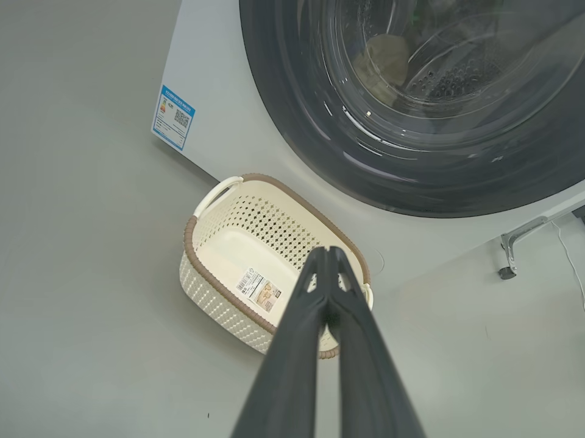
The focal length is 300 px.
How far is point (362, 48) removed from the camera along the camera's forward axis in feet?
1.283

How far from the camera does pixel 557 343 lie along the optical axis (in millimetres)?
1081

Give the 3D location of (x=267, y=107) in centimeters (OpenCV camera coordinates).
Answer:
(-3.5, -16.1, 43.3)

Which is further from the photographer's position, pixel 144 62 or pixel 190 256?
pixel 144 62

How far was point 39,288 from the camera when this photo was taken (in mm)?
430

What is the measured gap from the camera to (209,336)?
49.3 cm

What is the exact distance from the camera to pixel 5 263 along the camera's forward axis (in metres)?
0.426

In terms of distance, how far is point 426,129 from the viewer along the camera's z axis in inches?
16.29

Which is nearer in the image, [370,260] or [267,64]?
[267,64]

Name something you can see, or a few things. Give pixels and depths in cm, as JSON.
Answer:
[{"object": "basket", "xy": [222, 243], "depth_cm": 58.4}]

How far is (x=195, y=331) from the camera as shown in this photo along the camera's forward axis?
19.22 inches

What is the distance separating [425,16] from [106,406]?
632 millimetres

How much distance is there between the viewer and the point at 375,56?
392mm

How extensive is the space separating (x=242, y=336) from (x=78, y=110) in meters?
0.537

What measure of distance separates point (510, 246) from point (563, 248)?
1139mm

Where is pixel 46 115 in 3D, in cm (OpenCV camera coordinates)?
(-44.7, -18.8, 56.5)

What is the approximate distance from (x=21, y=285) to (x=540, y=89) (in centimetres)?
71.4

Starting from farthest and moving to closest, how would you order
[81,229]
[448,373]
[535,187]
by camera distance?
[448,373], [81,229], [535,187]
